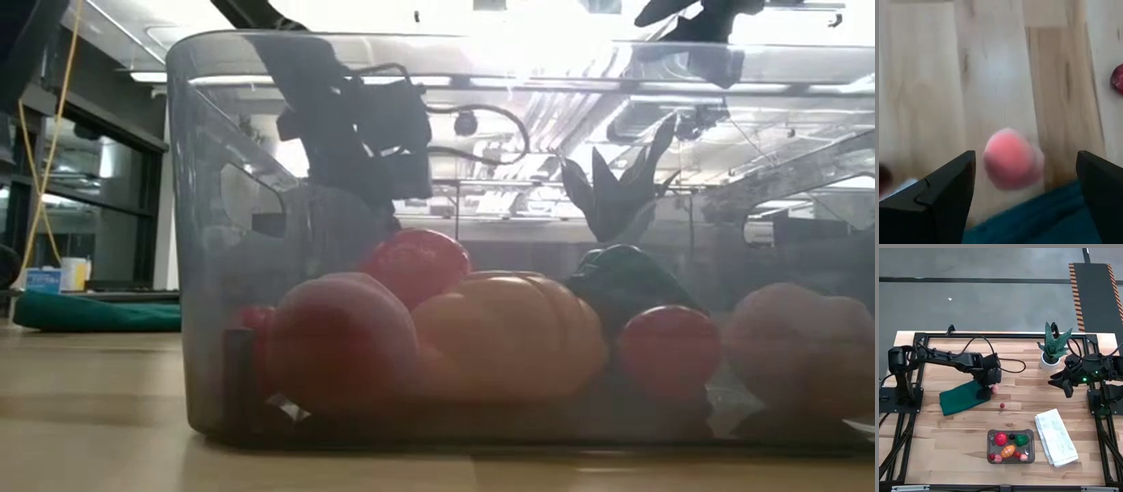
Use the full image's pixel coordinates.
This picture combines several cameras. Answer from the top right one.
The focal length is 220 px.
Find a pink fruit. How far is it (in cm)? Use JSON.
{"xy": [1012, 159], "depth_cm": 10.7}
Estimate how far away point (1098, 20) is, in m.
0.151
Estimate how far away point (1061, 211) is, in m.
0.124
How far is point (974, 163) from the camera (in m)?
0.102
